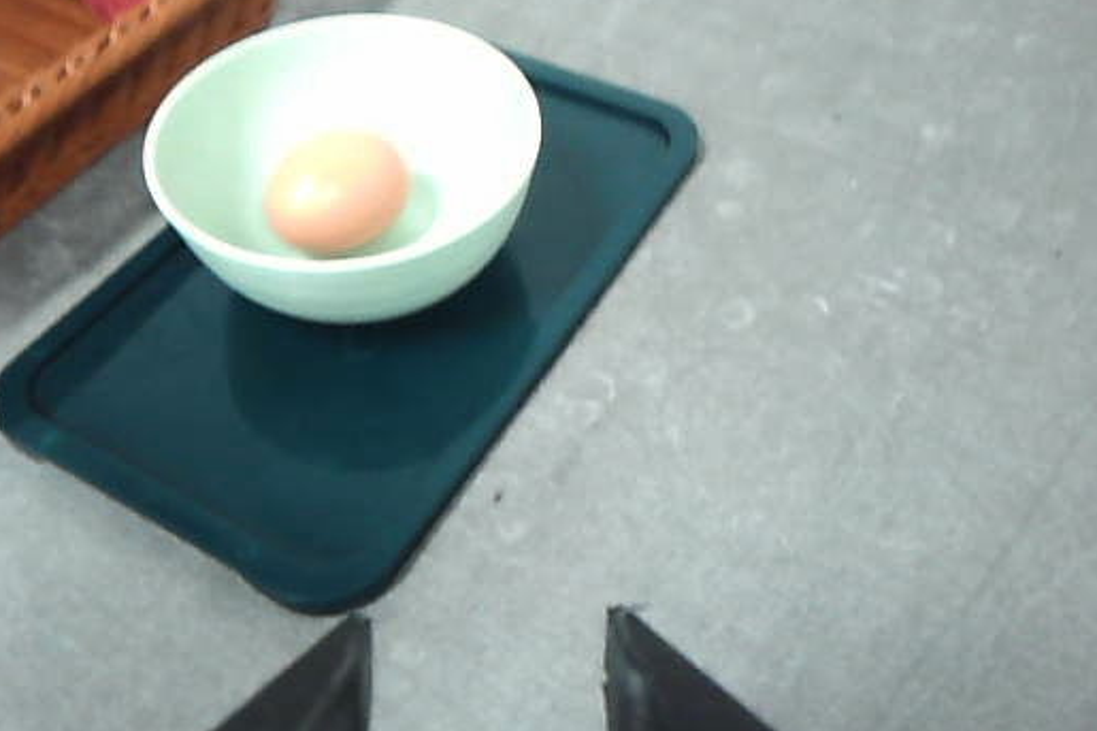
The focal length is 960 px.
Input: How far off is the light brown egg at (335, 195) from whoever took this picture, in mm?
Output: Maybe 344 mm.
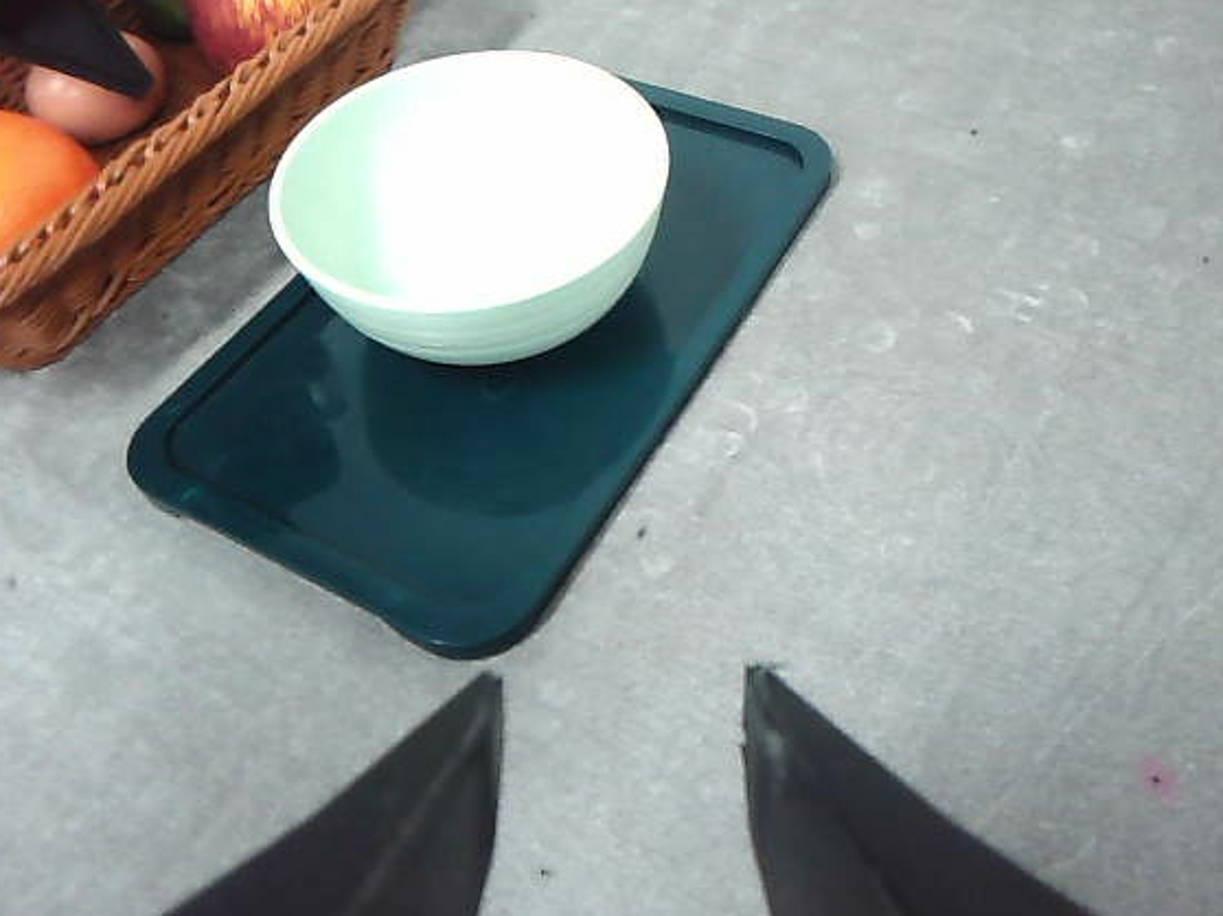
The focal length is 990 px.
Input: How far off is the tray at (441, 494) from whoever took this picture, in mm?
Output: Maybe 329 mm.
